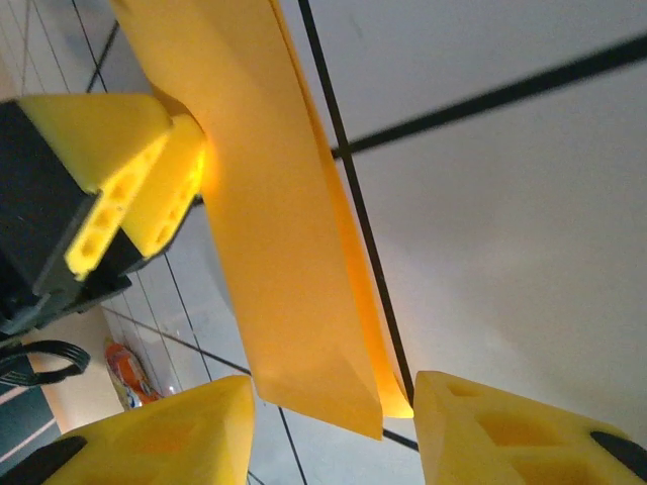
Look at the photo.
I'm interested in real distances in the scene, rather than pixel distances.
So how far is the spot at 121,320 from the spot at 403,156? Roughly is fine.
Somewhere around 51 cm.

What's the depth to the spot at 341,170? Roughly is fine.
12 cm from the camera.

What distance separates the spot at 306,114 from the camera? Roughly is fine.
About 12 cm.

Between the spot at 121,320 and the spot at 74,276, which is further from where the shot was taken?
The spot at 121,320, by depth.

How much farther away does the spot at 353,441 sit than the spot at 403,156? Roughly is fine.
The gap is 6 cm.

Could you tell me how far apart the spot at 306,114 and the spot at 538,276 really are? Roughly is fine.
Best guess: 8 cm.

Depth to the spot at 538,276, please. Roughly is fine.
Somewhere near 8 cm.

